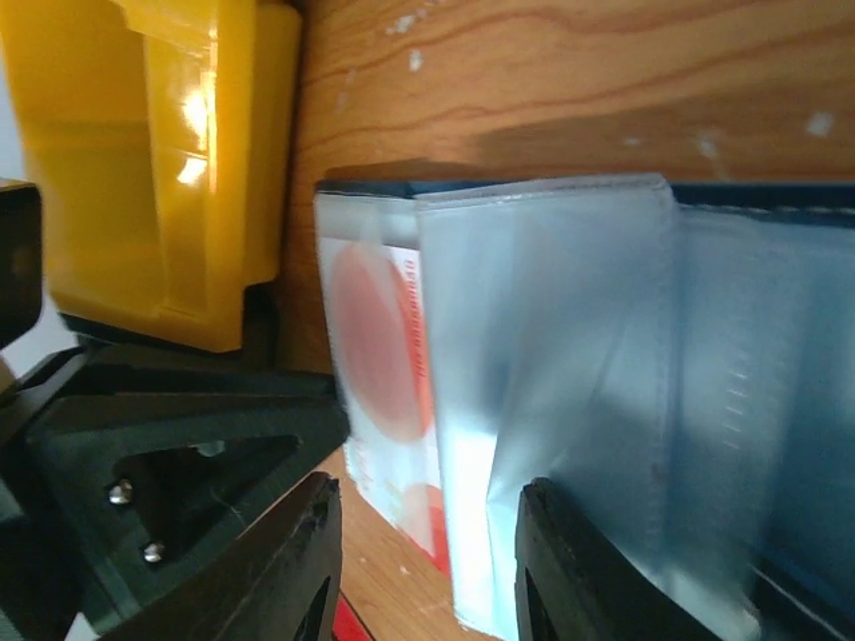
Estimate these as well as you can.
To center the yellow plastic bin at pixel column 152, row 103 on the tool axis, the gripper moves 7.5 cm to the left and 6.0 cm up.
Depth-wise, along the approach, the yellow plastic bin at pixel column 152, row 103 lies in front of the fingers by 7.8 cm.
